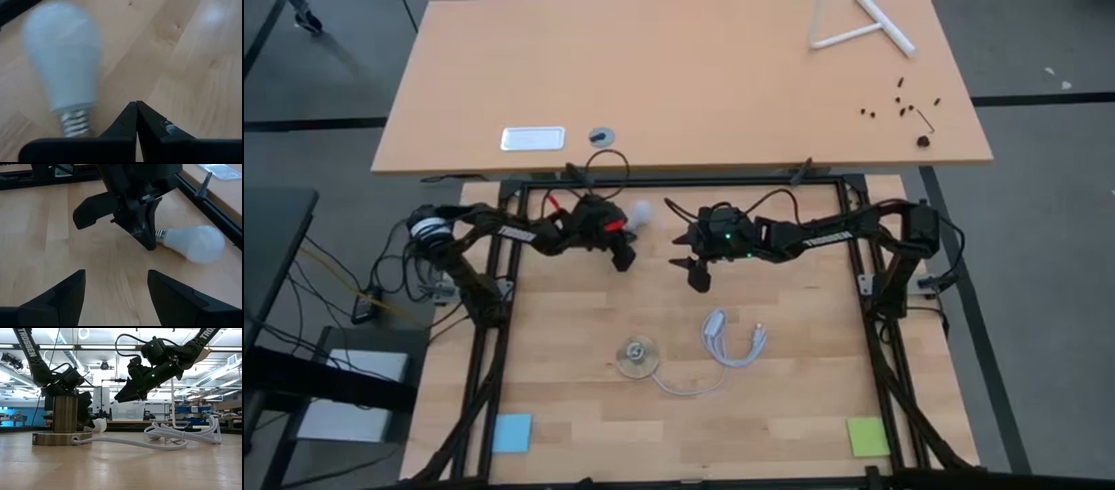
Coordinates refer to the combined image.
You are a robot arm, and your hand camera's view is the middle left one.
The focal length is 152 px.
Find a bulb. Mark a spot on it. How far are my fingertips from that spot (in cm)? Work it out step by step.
Where the fingertips would meet: at (116, 274), depth ≈ 10.9 cm
Bulb: at (194, 244), depth ≈ 22.2 cm
Ahead = object depth − fingertip depth = 22.2 − 10.9 = 11.3 cm
Right of the fingertips ≈ 12.6 cm
Down from the fingertips ≈ -2.6 cm
Distance = √(ahead² + right² + down²) = √(11.3² + 12.6² + (-2.6)²) = 17.1 cm
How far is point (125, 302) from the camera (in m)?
0.21
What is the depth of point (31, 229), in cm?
30.7
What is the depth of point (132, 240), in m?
0.28
